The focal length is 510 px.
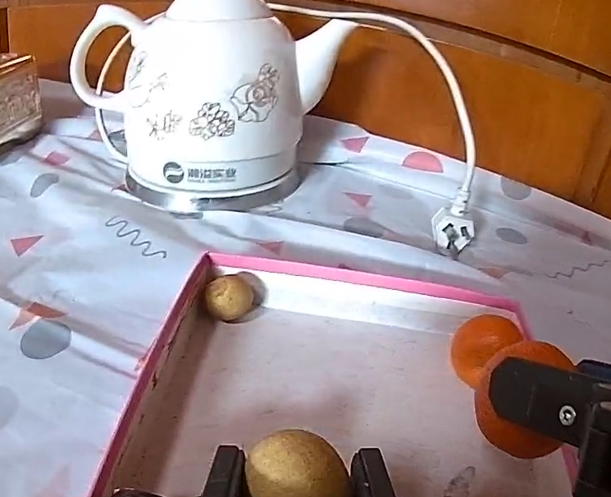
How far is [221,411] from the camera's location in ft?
0.721

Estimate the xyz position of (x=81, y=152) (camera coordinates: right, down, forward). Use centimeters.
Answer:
(-22.2, -10.3, 46.7)

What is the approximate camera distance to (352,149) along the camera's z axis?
18.63 inches

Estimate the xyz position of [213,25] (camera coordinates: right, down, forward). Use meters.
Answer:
(-0.065, -0.166, 0.342)

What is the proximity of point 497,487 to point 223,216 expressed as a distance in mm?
266

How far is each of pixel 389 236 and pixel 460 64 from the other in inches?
7.97

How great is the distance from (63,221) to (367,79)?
1.028 feet

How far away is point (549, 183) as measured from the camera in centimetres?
46.8

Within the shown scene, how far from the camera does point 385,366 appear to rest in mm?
259

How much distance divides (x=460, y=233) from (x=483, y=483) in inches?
8.73

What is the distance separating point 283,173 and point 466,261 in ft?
0.542

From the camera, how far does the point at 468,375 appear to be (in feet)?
0.805

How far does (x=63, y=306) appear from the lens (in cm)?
27.3

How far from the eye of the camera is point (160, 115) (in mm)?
356

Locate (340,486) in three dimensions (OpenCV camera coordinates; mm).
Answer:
(8, 50, 99)

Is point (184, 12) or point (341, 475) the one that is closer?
point (341, 475)

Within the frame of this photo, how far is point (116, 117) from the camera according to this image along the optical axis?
19.54 inches

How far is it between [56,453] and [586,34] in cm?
51.3

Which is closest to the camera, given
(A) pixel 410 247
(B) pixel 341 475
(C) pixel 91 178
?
(B) pixel 341 475

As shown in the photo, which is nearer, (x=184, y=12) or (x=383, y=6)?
(x=184, y=12)

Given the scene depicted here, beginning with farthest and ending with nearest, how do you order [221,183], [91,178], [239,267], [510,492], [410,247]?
[91,178]
[221,183]
[410,247]
[239,267]
[510,492]

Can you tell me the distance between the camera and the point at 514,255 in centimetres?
39.6

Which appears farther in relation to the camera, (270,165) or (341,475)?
(270,165)
